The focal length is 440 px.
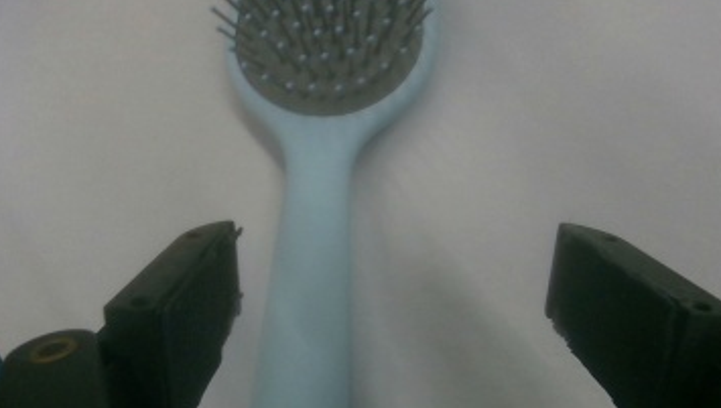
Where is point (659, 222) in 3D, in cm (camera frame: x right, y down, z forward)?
(9.7, 0.6, 14.4)

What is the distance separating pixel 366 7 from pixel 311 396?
0.401ft

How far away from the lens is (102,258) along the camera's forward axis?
0.154 metres

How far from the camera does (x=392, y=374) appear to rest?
0.139 m

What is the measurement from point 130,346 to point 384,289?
0.300 feet

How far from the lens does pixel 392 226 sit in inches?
5.89

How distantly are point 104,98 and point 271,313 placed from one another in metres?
0.108

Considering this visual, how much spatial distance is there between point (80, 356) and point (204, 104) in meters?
0.122

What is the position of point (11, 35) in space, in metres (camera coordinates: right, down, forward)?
(-0.141, -0.068, 0.177)

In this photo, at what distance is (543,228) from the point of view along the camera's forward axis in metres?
0.146

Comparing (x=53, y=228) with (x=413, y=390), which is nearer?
(x=413, y=390)

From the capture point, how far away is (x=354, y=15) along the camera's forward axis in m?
0.142

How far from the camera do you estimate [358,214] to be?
0.151m

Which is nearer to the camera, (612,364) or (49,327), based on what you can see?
(612,364)

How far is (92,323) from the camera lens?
150 mm

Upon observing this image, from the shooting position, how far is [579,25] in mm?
161

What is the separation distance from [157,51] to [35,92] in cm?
5.1

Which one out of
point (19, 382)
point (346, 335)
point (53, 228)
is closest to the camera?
point (19, 382)

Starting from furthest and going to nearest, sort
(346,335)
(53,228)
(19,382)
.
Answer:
(53,228)
(346,335)
(19,382)

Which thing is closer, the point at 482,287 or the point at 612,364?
the point at 612,364

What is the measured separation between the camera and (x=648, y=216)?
0.473 feet

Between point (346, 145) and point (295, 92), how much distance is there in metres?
0.024

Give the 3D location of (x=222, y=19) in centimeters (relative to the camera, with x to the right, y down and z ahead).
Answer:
(-4.9, -6.5, 15.6)
